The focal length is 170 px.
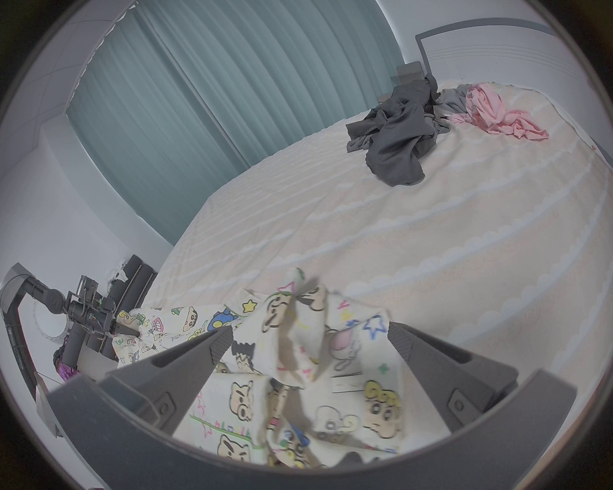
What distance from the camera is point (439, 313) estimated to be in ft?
0.388

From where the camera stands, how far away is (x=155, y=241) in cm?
172.9

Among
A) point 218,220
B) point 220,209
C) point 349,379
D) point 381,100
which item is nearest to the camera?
point 349,379

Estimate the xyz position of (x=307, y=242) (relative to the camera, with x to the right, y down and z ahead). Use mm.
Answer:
(2, -4, 264)

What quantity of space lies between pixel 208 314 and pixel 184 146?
1.747m

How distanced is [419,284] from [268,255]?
0.781 feet

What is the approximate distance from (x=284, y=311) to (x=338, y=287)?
7.2cm

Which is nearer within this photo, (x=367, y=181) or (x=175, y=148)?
(x=367, y=181)

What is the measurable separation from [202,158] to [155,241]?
1343mm

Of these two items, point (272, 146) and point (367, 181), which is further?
point (272, 146)

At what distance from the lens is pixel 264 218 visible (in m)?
0.411

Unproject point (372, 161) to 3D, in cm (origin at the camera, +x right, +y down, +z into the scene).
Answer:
(11.8, -14.7, 26.1)

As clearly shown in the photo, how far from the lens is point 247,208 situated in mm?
532

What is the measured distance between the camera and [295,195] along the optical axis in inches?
16.48

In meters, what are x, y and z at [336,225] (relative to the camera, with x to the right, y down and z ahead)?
(0.048, -0.031, 0.258)

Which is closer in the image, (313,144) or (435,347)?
(435,347)

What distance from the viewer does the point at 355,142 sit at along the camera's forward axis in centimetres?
43.9

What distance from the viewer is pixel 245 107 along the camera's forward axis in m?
1.067

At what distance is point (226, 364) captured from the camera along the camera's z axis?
163 mm

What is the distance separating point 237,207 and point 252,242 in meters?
0.318

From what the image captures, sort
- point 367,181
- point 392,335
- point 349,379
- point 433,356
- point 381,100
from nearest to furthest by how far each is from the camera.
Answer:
1. point 433,356
2. point 392,335
3. point 349,379
4. point 367,181
5. point 381,100

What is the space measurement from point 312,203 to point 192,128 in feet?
5.290

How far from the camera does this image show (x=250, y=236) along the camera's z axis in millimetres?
380
